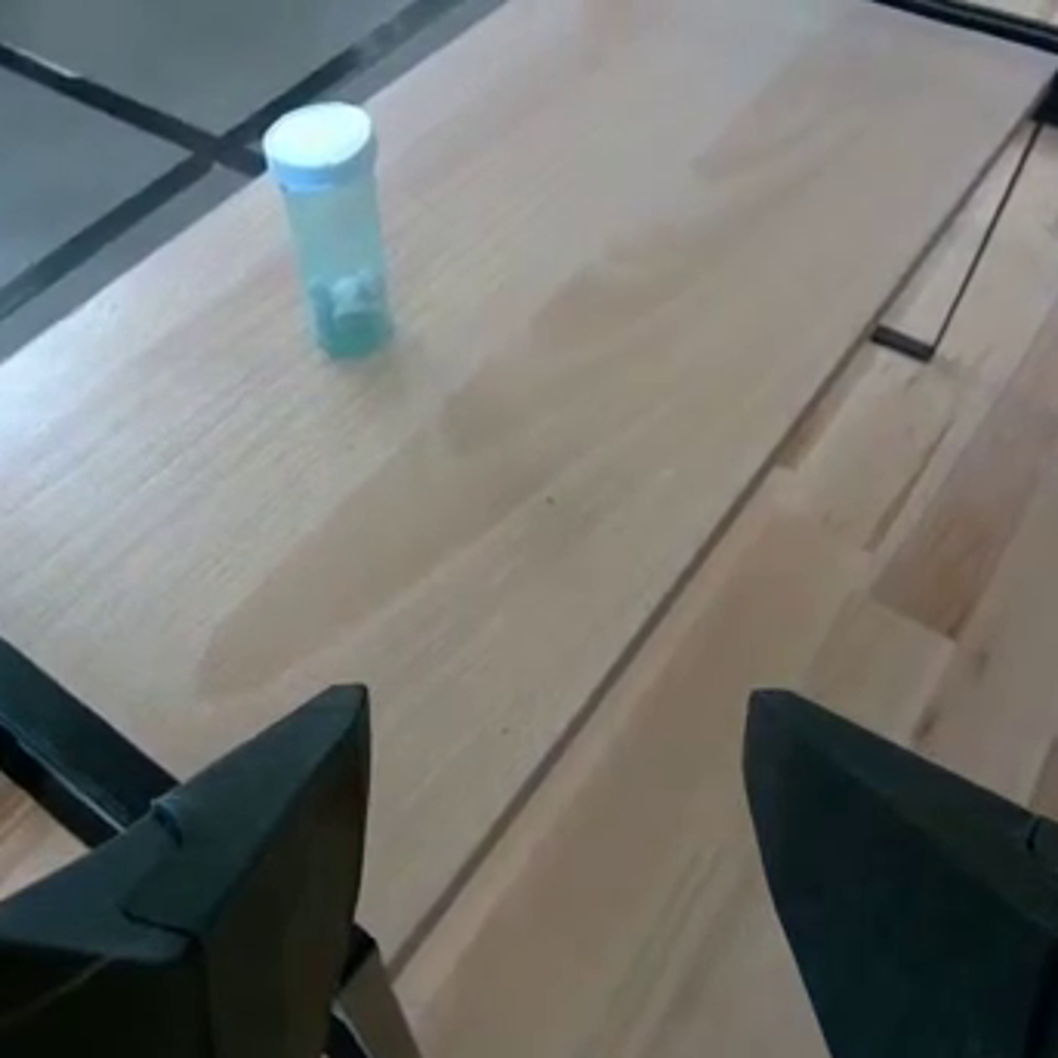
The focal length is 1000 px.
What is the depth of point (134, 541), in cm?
24.9
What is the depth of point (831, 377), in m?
0.272
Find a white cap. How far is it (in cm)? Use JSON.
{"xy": [316, 143], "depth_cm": 23.8}
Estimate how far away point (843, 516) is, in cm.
42.9
